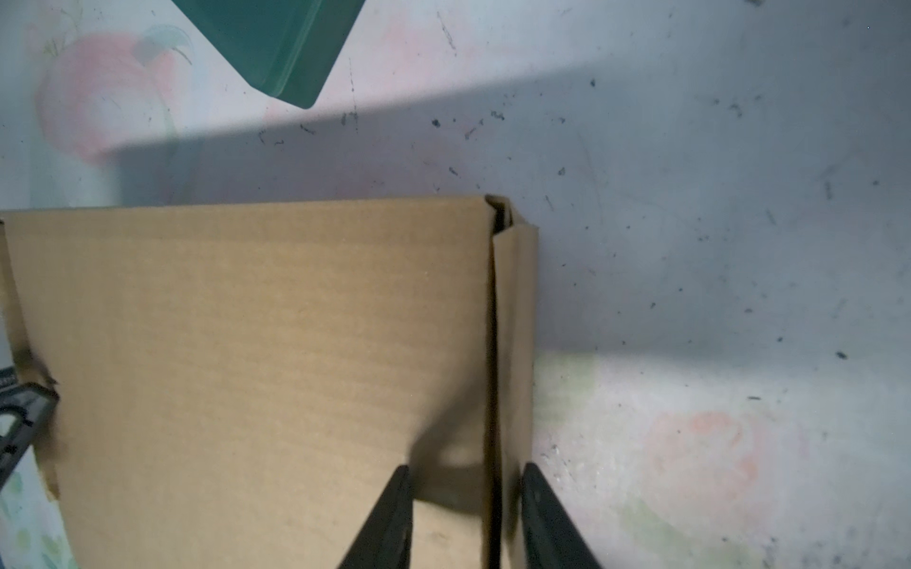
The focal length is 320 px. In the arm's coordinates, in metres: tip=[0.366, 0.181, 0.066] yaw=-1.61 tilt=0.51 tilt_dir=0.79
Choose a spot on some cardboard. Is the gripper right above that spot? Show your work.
Cardboard: pixel (273, 350)
Where the gripper would land: (459, 481)
Error right in the picture ≈ -0.064 m
Error up in the picture ≈ 0.032 m
Picture right, in the arm's axes = (cos(yaw), sin(yaw)) = (cos(-1.61), sin(-1.61)) = (-0.039, -0.999)
Picture up, in the arm's axes = (-sin(yaw), cos(yaw)) = (0.999, -0.039)
Move = error right × picture right + error up × picture up = -0.064 × (-0.039, -0.999) + 0.032 × (0.999, -0.039) = (0.034, 0.063) m
New position = tip + move = (0.366, 0.181) + (0.034, 0.063) = (0.400, 0.244) m
Length of the move = √(0.034² + 0.063²) = 0.072 m
Lined up (within 0.02 m)? 0.072 ≥ 0.02, so no
